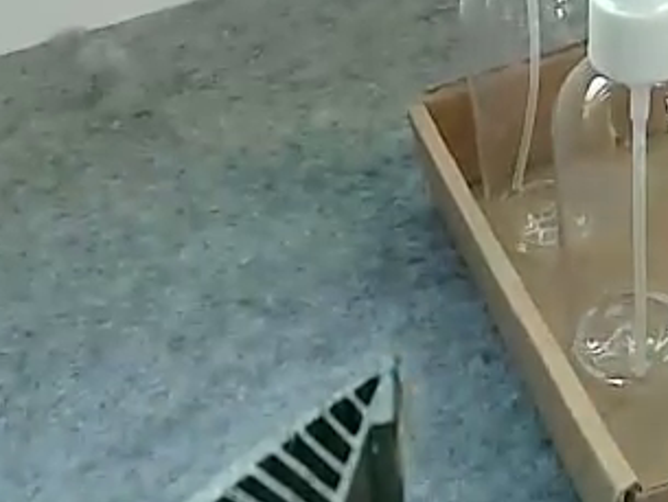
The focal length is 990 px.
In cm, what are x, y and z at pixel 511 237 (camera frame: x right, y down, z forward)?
(5.6, -0.4, 30.8)

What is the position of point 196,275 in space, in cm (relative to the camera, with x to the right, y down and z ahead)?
(-4.5, 0.8, 33.1)

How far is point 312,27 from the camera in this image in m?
0.42

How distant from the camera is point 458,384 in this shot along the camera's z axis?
0.28 metres

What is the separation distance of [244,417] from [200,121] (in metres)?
0.14

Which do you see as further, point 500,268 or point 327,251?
point 327,251

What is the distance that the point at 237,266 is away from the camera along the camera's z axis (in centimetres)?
32.9

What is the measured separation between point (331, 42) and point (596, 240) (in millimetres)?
206

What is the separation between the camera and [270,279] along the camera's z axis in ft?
1.05

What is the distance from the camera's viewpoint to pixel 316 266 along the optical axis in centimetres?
32.1

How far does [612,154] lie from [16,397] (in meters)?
0.19

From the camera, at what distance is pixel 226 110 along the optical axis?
0.39m

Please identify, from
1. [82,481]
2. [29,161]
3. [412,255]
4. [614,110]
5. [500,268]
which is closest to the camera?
[614,110]

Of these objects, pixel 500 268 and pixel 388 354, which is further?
pixel 388 354

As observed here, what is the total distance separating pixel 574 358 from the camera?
272 millimetres

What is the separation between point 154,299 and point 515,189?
0.12 meters

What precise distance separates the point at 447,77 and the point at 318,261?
102 millimetres

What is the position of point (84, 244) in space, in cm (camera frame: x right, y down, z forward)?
(-8.5, -0.2, 35.3)

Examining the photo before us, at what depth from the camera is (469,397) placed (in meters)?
0.27

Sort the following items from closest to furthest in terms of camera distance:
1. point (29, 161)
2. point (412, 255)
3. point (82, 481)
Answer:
point (82, 481) → point (412, 255) → point (29, 161)

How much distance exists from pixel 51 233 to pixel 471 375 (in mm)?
165

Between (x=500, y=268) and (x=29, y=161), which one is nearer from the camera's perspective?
(x=500, y=268)

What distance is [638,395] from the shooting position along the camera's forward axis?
25.9 cm
